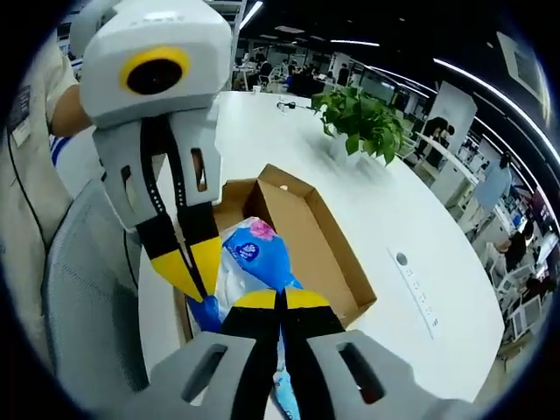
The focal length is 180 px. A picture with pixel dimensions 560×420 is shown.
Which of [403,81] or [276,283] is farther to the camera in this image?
[403,81]

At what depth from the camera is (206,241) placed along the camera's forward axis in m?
0.105

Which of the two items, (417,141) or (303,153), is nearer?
(303,153)

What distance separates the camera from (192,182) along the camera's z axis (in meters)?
0.100

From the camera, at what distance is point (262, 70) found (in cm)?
430.1

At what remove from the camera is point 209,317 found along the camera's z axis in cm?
10.8

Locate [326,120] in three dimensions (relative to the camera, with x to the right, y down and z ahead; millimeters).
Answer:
(163, -307, 592)

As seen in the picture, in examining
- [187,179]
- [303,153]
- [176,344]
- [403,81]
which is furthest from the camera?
[403,81]

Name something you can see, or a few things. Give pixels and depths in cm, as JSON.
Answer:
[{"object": "box", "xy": [307, 229], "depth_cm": 36.2}, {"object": "potted plant", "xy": [359, 109], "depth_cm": 47.5}, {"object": "long white table", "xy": [376, 206], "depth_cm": 53.4}, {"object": "pack", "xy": [252, 255], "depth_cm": 14.1}]

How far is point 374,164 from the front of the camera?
75.2 cm

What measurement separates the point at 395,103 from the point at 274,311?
21.734 feet

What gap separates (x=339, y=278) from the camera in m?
0.312

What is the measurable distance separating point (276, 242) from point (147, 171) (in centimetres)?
11.3

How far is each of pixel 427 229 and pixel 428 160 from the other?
170.94 inches

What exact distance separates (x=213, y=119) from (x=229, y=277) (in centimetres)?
11.5

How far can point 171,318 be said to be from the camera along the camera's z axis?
222 millimetres

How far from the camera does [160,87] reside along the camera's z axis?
0.165 feet

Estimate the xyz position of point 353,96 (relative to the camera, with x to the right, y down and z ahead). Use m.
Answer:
(0.240, -0.367, 0.503)
